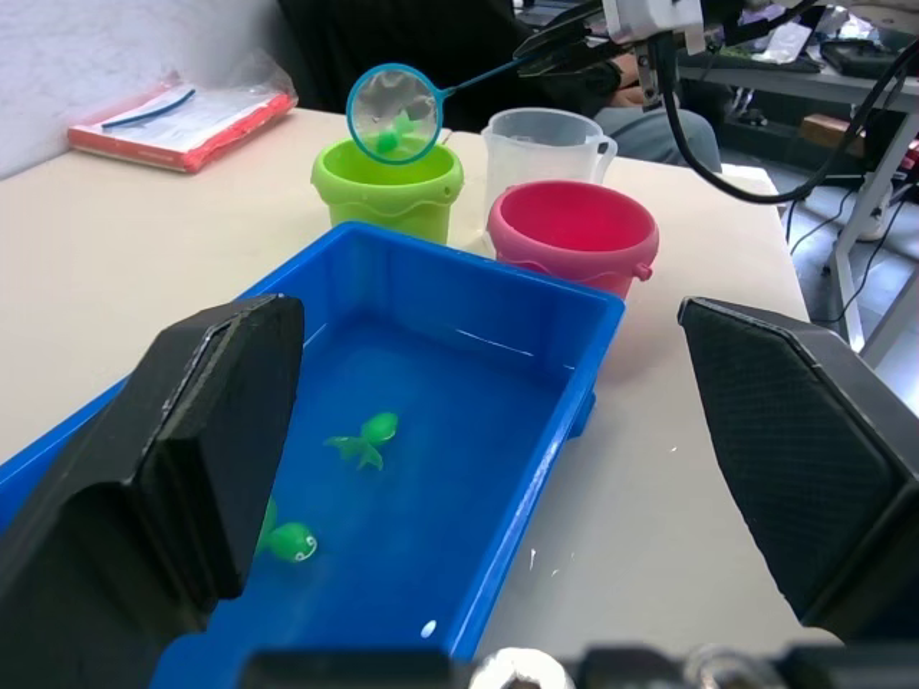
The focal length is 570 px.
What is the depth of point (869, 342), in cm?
113.5
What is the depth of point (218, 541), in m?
0.065
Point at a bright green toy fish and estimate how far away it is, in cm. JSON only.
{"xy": [378, 431], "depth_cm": 31.0}
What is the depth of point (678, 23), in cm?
28.9
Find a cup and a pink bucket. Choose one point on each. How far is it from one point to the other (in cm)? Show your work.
Cup: pixel (407, 200), depth ≈ 42.1 cm
Pink bucket: pixel (582, 233), depth ≈ 43.2 cm
Gap across the image ≈ 13.5 cm
Depth gap = 43.2 − 42.1 = 1.1 cm
Distance = √(gap across the image² + depth gap²) = √(13.5² + 1.1²) = 13.5 cm
